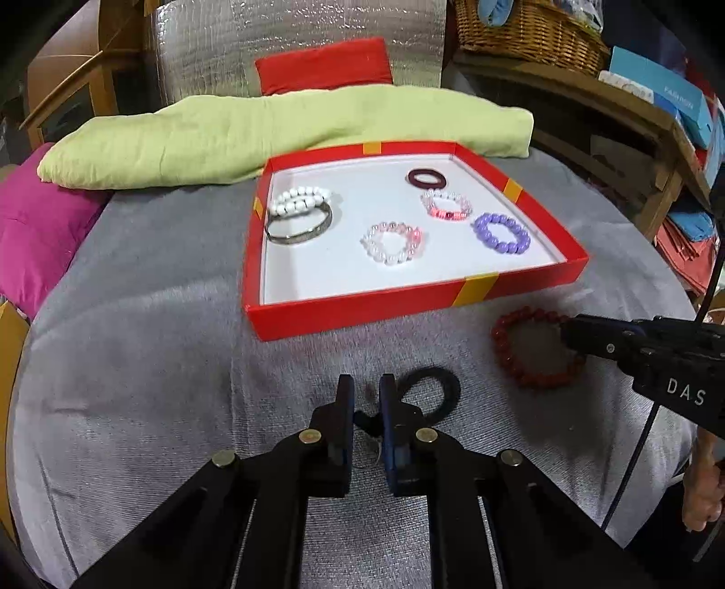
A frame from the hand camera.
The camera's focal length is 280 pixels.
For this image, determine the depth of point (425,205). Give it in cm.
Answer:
Roughly 25.7 cm.
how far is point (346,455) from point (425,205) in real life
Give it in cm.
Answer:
Roughly 24.3 cm.
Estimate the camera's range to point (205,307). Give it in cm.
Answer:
Roughly 18.7 cm.
